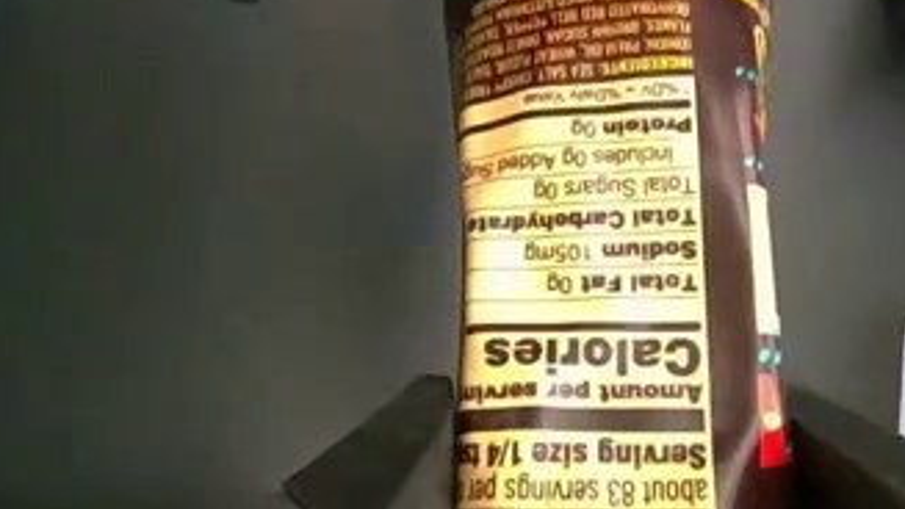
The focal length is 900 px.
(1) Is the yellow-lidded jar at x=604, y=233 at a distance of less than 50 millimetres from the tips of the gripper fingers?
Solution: Yes
